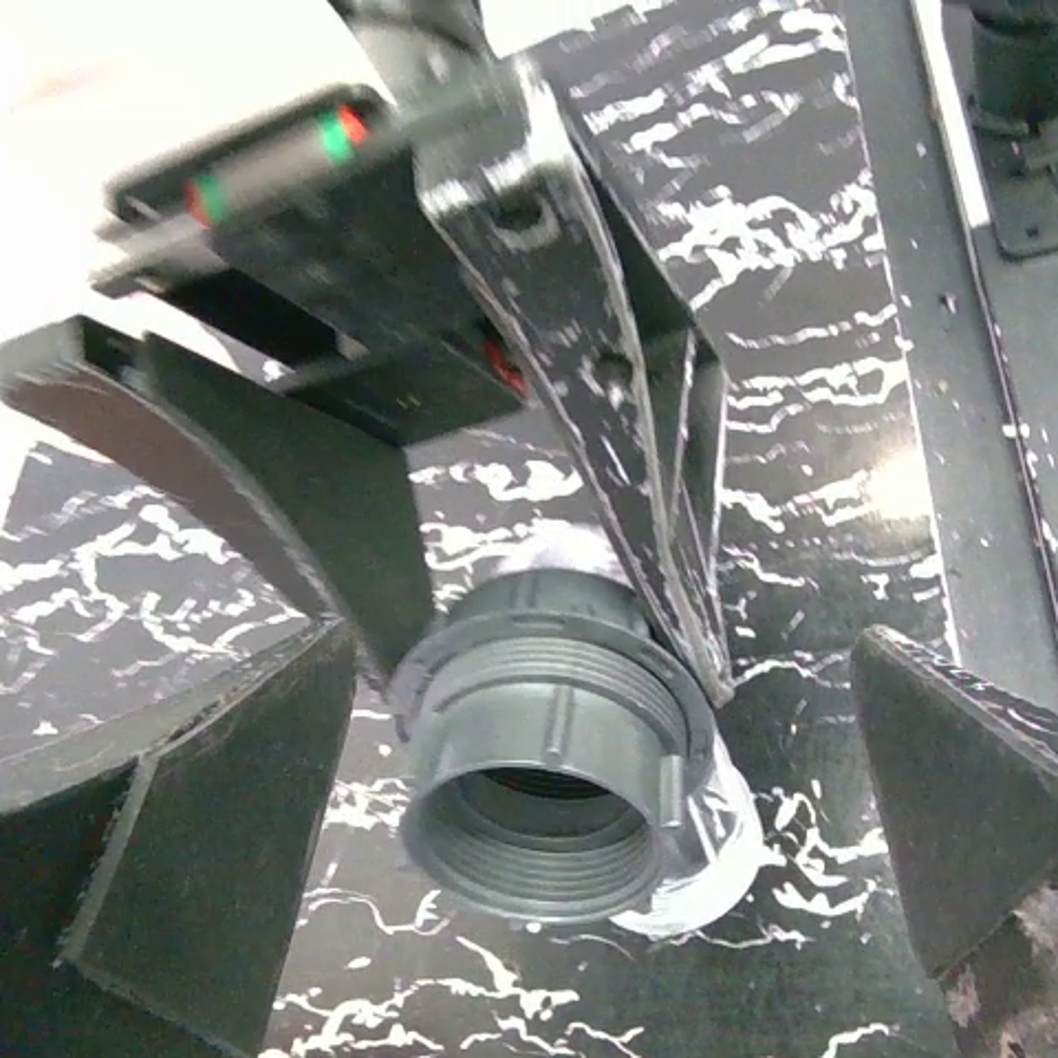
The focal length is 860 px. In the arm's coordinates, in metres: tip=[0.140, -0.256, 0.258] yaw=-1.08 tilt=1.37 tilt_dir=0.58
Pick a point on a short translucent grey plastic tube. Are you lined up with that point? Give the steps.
Short translucent grey plastic tube: pixel (635, 836)
Spot straight below the gripper: (632, 673)
Error right in the picture ≈ -0.009 m
Error up in the picture ≈ -0.026 m
Picture right, in the arm's axes = (cos(yaw), sin(yaw)) = (cos(-1.08), sin(-1.08)) = (0.471, -0.882)
Picture up, in the arm's axes = (-sin(yaw), cos(yaw)) = (0.882, 0.471)
Move = error right × picture right + error up × picture up = -0.009 × (0.471, -0.882) + (-0.026) × (0.882, 0.471) = (-0.027, -0.004) m
Goal = tip + move = (0.140, -0.256) + (-0.027, -0.004) = (0.113, -0.260) m
Distance to move = √((-0.027)² + (-0.004)²) = 0.027 m
Lined up (within 0.02 m)? 0.027 ≥ 0.02, so no
